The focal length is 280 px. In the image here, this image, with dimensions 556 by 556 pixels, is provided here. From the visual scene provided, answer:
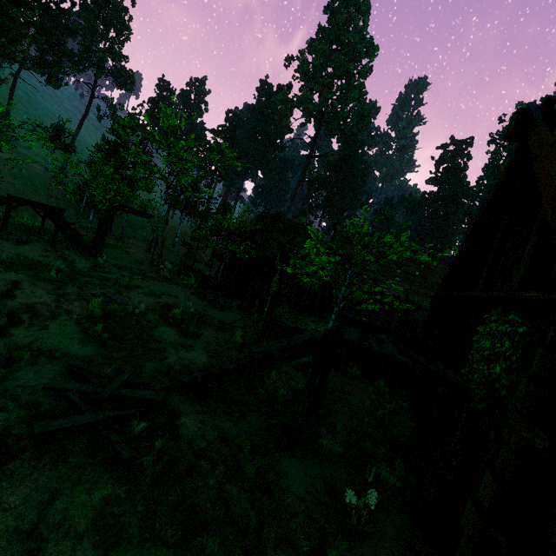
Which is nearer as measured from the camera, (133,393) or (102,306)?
(133,393)

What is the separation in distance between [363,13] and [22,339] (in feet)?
239

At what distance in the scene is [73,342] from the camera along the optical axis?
21.1ft

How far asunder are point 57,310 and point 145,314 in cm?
221

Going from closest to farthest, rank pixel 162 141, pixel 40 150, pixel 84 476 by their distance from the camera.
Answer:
pixel 84 476, pixel 162 141, pixel 40 150

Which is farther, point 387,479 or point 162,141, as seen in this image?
point 162,141

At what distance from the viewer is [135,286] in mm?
12516

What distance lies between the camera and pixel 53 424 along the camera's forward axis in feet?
12.7

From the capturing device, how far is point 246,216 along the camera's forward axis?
711 inches

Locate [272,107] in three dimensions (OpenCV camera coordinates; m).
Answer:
(-1.24, -37.34, 60.81)

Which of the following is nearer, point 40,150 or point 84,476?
point 84,476

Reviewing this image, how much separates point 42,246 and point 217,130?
153 ft

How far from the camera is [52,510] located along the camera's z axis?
3.04 meters

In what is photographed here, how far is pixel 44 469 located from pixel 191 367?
11.1ft

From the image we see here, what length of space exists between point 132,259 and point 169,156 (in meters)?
8.61

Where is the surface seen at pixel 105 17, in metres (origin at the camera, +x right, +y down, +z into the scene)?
(-25.34, -38.23, 40.84)

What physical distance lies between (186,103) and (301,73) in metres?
24.2

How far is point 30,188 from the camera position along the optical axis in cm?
3147

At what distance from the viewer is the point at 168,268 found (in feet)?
56.5

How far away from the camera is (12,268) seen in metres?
9.29

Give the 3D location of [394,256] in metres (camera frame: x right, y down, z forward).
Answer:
(2.89, -0.53, 6.88)

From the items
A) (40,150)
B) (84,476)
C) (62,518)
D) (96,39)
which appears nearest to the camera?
(62,518)

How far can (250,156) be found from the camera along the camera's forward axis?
208ft
